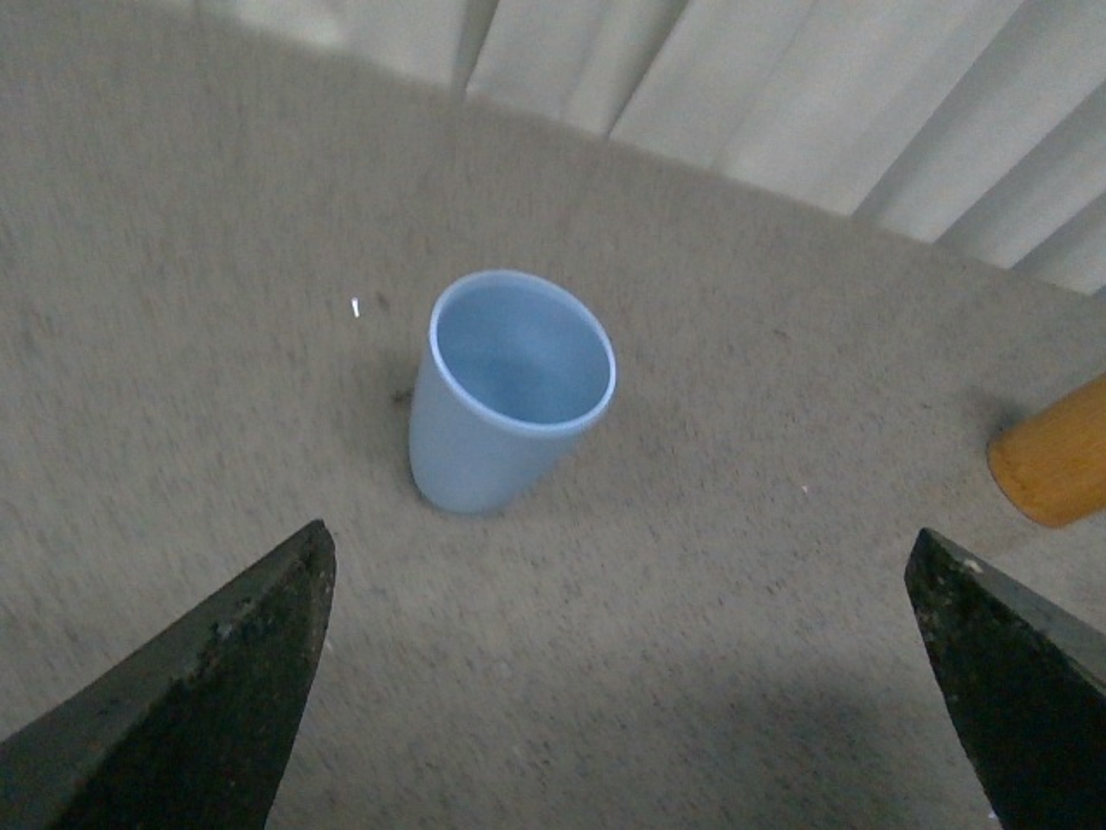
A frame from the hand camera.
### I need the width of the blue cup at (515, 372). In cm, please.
7.2 cm

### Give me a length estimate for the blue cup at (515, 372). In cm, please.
10.7 cm

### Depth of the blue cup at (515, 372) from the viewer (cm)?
33.5 cm

